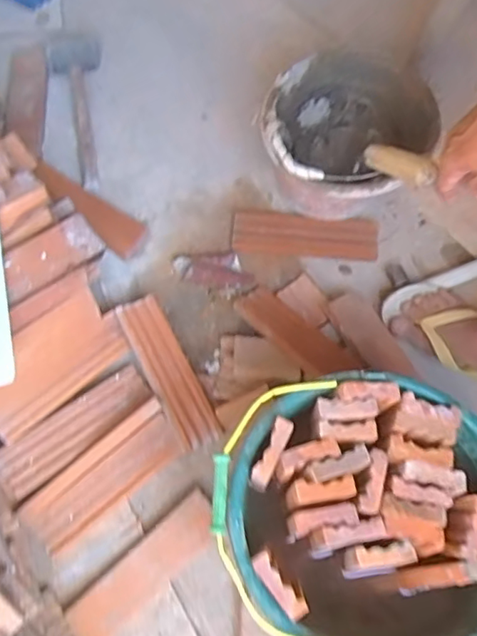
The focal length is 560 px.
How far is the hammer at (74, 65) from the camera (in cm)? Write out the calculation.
Opposite edges: (83, 33), (83, 185)
Physical size across the line of sight: about 26.7 cm
Size in the image = 185 - 33 = 152 px
Distance = focal length * physical size / size in the image = 560 * 26.7 / 152 = 98.4 cm
